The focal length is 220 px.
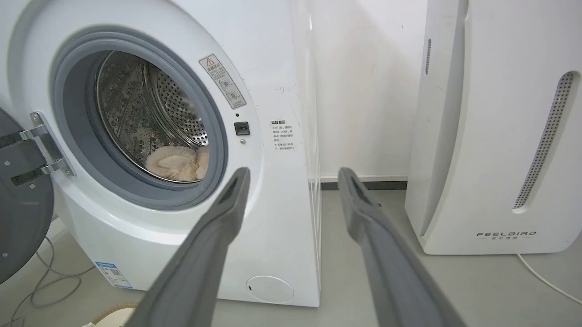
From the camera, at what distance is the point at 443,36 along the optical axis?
0.444 m

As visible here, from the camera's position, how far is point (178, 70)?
0.323 meters

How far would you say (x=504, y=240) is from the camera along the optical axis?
1.832 feet

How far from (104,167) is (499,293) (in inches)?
37.57

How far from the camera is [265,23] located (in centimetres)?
26.6

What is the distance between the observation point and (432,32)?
1.608ft

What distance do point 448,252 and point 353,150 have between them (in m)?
0.448

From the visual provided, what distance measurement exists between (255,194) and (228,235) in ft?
1.031

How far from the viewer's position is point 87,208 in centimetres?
48.3

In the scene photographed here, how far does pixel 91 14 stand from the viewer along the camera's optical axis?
305 mm

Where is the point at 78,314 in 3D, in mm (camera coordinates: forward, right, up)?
(595, -599, -437)

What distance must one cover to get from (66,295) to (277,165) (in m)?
0.848

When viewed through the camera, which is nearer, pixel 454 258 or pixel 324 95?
pixel 454 258

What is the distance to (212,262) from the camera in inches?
2.63

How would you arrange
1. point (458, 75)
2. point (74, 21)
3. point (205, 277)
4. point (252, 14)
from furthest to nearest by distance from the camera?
point (458, 75) > point (74, 21) > point (252, 14) > point (205, 277)

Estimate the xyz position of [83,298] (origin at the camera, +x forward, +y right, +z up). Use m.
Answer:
(0.642, -0.624, -0.417)

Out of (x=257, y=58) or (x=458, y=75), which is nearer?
(x=257, y=58)

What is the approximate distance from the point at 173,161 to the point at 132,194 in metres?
0.121

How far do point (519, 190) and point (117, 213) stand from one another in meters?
0.905

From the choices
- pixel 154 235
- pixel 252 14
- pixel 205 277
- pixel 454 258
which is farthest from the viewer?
pixel 454 258

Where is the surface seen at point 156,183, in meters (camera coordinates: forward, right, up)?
(0.529, -0.318, -0.054)

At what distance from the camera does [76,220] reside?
0.502 m
